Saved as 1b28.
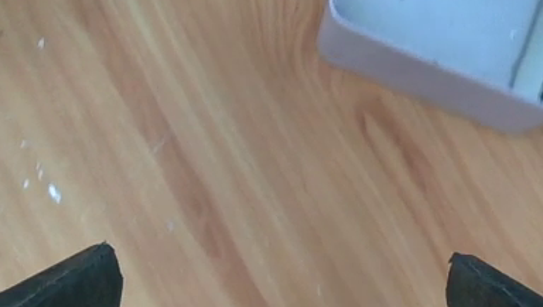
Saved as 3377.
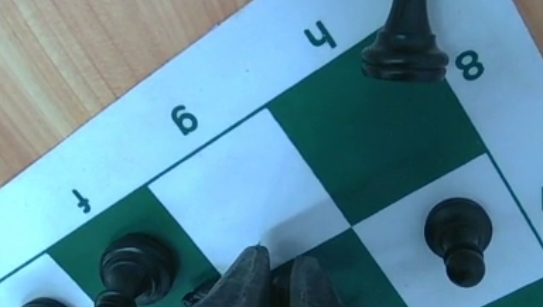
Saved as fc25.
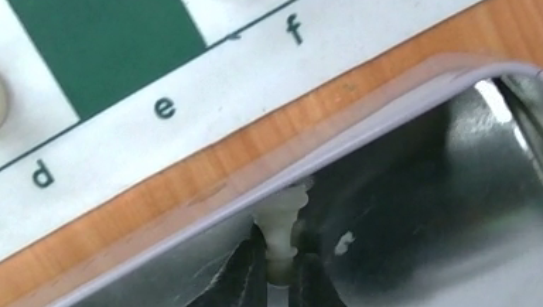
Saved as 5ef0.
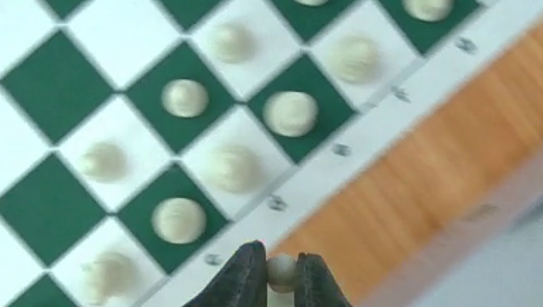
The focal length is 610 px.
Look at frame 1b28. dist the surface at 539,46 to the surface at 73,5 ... 0.228m
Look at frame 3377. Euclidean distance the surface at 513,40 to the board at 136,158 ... 0.091m
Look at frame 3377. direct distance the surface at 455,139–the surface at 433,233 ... 0.023m
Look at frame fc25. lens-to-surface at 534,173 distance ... 0.143m
